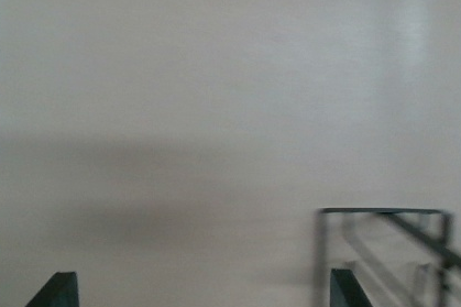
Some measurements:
Seen from the wrist camera, the holder located at 406,271 is offset from the fingertips by 18.8 cm right.
Moving straight along its axis, the tool tip reaches the level of the holder located at 406,271 after 26.2 cm.
